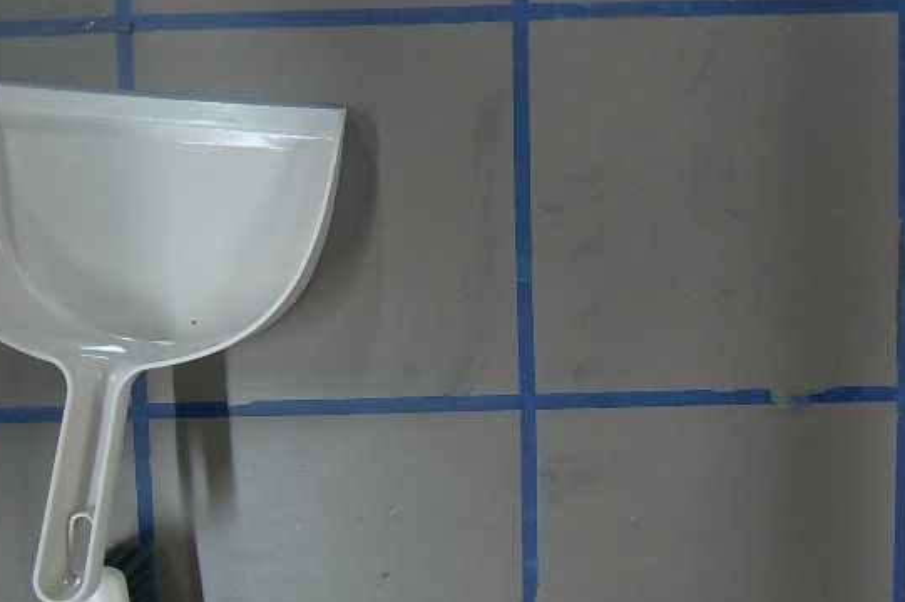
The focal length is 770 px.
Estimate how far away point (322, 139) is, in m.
0.467
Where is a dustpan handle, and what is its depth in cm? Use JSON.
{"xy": [69, 562], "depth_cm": 40.9}
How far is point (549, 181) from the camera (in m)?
0.477
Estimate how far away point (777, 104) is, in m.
0.473
